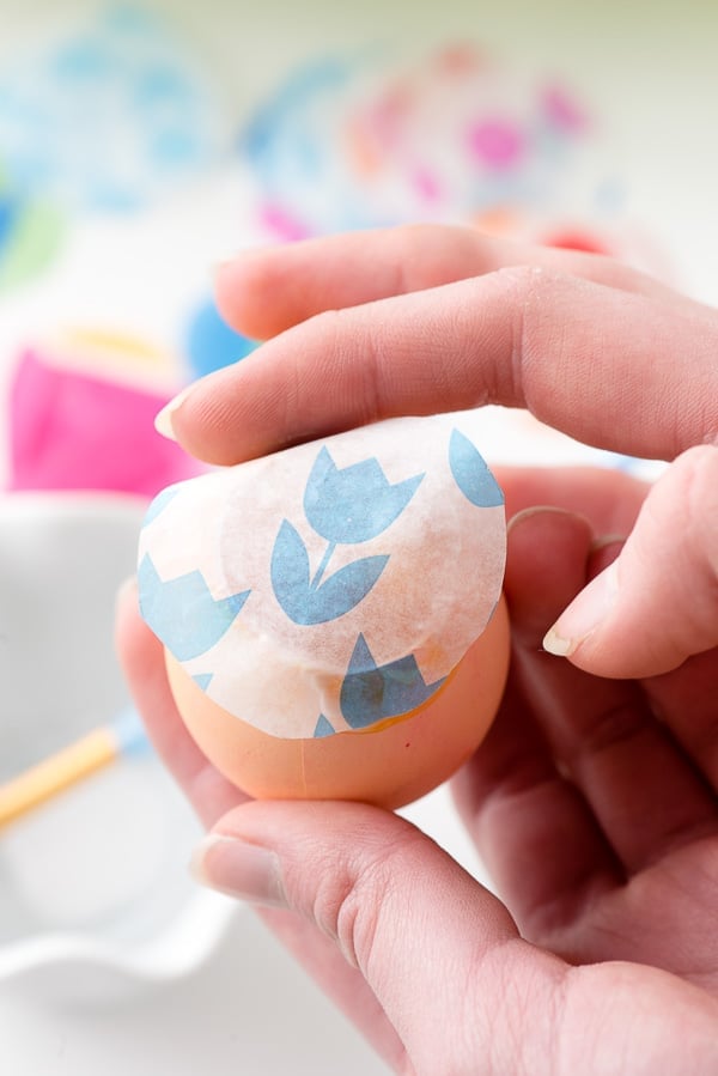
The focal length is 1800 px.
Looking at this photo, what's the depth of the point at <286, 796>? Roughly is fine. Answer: 23 cm.
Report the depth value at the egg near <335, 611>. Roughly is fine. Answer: 21 cm.
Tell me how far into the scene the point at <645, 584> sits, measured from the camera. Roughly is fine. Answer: 20 cm.
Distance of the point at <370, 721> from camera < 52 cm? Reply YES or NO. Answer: YES.
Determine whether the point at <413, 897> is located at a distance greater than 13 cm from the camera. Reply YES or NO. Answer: YES.
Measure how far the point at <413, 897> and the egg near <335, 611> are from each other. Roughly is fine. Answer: 4 cm.
